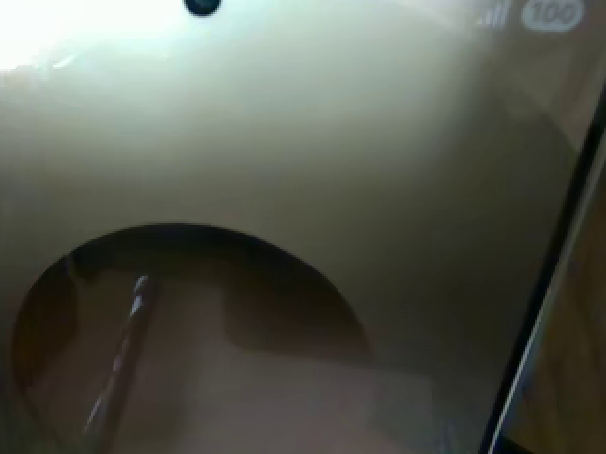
Q: I need to know: is point (591, 233) over 6 cm from the camera? (yes/no)
A: Yes.
Q: Tell me the distance from the viewpoint to point (530, 222).
A: Approximately 7.3 cm.
Q: Checking: how far is point (261, 425) from point (358, 265)?
A: Approximately 2.6 cm.
Q: What's the distance from my viewpoint to point (421, 184)?
A: Approximately 7.0 cm.
Q: What's the range from the camera to point (261, 425)?
A: Approximately 8.4 cm.
Q: I need to know if point (358, 265) is closer than 10 cm to the camera. (yes/no)
A: Yes.
Q: Say the depth of point (233, 202).
A: Approximately 6.9 cm.
